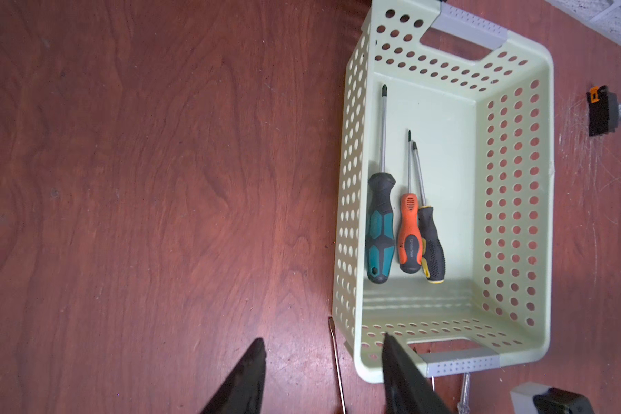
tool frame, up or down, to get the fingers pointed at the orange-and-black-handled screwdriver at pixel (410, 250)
down
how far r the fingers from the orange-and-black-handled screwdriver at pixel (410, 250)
about 18.4 centimetres
